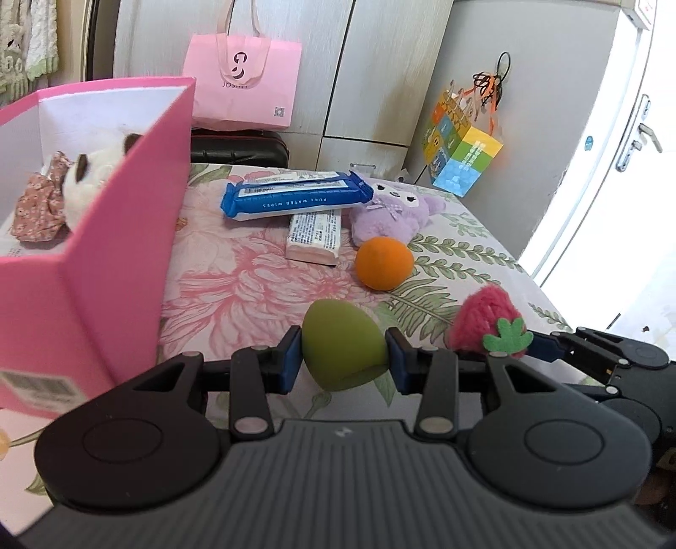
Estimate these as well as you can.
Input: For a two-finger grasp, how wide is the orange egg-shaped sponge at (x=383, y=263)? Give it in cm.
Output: 4.5 cm
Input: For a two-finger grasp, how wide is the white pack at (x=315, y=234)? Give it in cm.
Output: 4.0 cm
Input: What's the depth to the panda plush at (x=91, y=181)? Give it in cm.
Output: 14.6 cm
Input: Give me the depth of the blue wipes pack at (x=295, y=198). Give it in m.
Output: 0.246 m
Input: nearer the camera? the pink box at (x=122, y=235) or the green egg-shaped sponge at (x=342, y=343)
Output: the pink box
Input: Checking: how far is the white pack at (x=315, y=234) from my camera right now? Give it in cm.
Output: 23.9 cm
